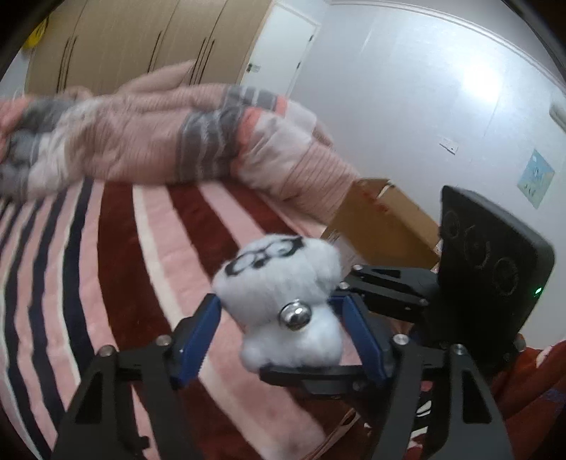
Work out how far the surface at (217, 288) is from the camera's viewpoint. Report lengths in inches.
Roughly 4.4 inches.
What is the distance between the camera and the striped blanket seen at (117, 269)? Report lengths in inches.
Maybe 9.4 inches.
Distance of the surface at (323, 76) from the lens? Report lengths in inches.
Somewhere near 85.5 inches.
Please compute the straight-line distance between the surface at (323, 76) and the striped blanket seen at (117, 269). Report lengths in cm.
I get 297.7 centimetres.
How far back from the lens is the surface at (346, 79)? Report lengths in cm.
Roughly 195.5 centimetres.
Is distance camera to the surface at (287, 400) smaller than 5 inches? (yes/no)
No.
